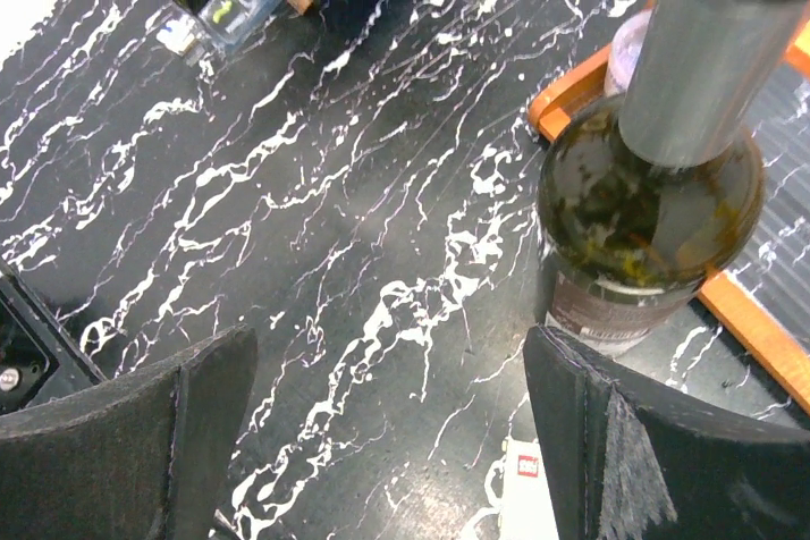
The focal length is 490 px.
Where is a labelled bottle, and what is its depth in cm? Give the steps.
Pixel: (651, 176)
Endpoints: (557, 138), (763, 191)
Size in pixels = sqrt((763 - 557)**2 + (191 - 138)**2) = 213 px
Actual size ~ 6.7 cm
Depth = focal length * actual size / size in pixels = 490 * 6.7 / 213 = 15.4 cm
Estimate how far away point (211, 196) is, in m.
0.442
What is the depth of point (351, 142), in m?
0.426
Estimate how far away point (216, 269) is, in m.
0.418
